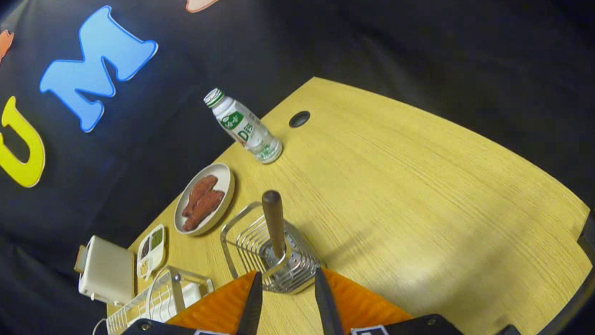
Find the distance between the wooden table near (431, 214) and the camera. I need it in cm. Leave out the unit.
22

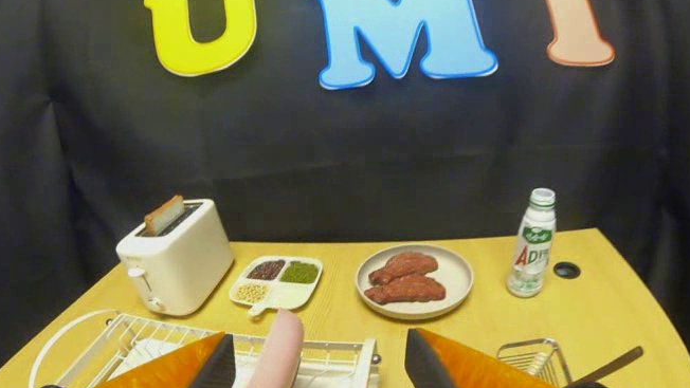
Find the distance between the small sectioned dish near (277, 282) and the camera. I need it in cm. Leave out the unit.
59

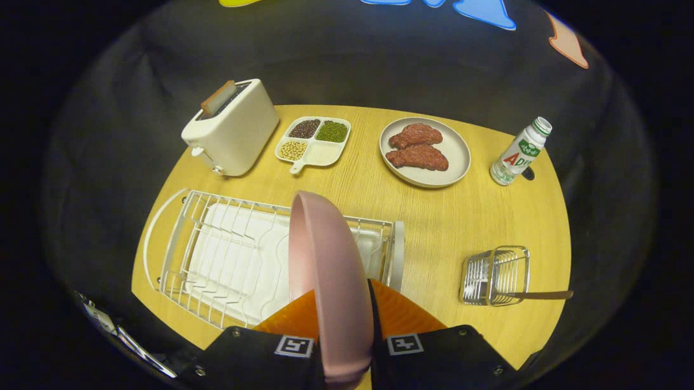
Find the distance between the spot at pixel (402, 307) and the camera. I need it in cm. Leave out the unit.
9

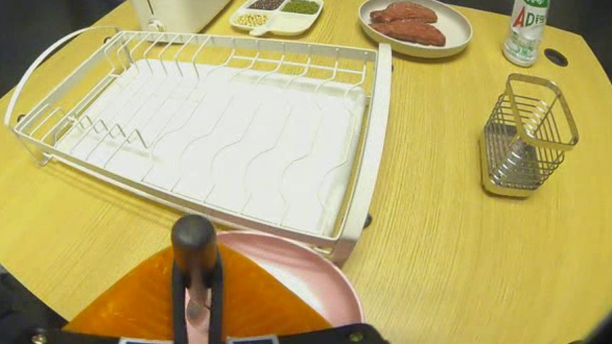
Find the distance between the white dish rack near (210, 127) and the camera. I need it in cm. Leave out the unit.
38

